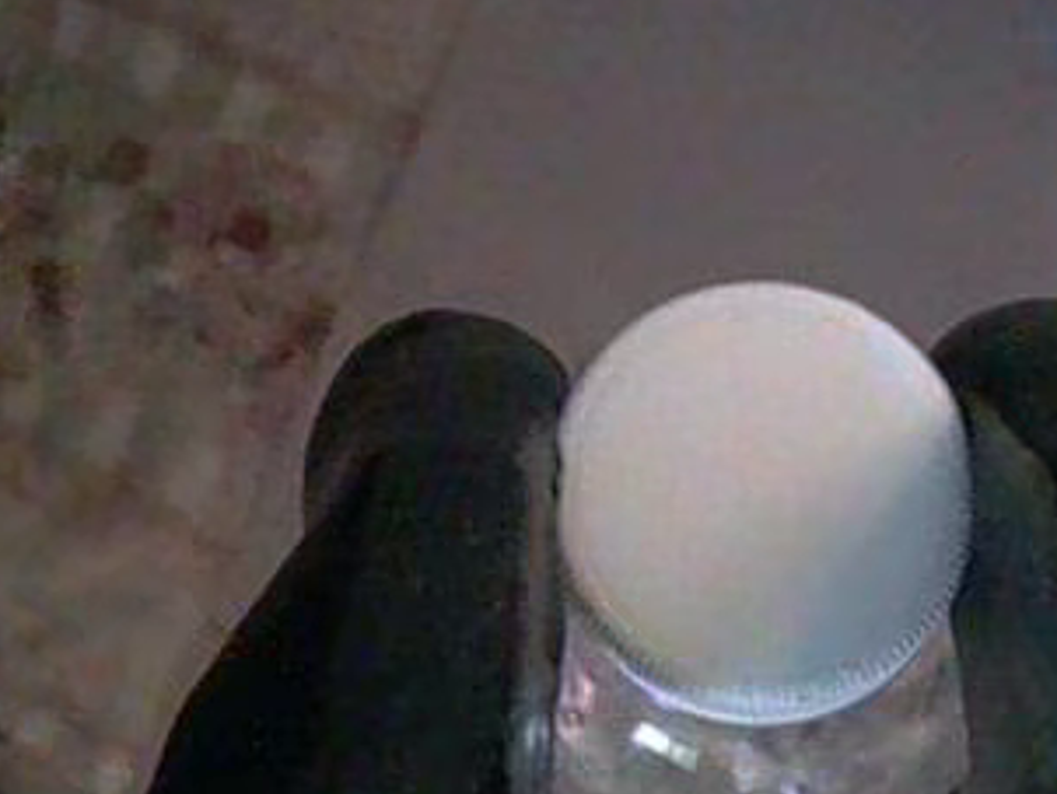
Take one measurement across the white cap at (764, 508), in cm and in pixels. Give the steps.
Real size ≈ 2.7 cm
Endpoints: (764, 285), (764, 722)
Apparent size = 722 - 285 = 437 px
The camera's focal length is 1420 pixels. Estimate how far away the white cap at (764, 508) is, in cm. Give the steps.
Distance = focal length * real size / apparent size = 1420 * 2.7 / 437 = 8.8 cm
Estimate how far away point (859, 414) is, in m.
0.087
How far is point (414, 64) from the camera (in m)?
0.689
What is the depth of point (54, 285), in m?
0.716
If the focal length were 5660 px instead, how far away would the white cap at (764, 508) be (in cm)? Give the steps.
Distance = focal length * real size / apparent size = 5660 * 2.7 / 437 = 35.0 cm
